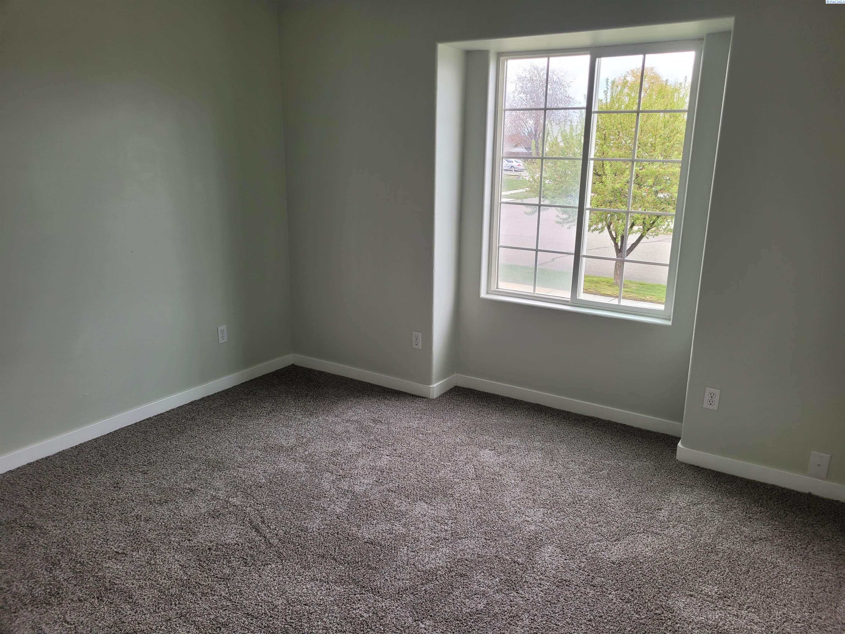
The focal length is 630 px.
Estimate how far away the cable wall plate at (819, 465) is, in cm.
305.3
